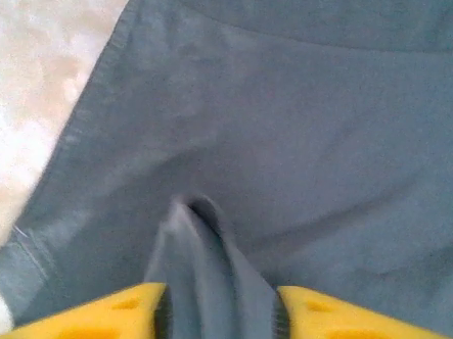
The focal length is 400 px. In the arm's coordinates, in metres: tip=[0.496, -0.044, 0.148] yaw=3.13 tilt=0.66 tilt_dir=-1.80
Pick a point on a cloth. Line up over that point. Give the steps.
Cloth: at (211, 288)
Where the gripper would land: (184, 266)
Error right in the picture: about 0.013 m
Error up in the picture: about -0.011 m
Picture right, in the arm's axes = (cos(yaw), sin(yaw)) = (cos(3.13), sin(3.13)) = (-1.000, 0.012)
Picture up, in the arm's axes = (-sin(yaw), cos(yaw)) = (-0.012, -1.000)
Move = error right * picture right + error up * picture up = 0.013 * (-1.000, 0.012) + (-0.011) * (-0.012, -1.000) = (-0.013, 0.011) m
New position = tip + move = (0.496, -0.044) + (-0.013, 0.011) = (0.483, -0.033) m
Length of the move = sqrt((-0.013)^2 + 0.011^2) = 0.017 m
Lined up before moving (within 0.02 m)? 0.017 < 0.02, so yes
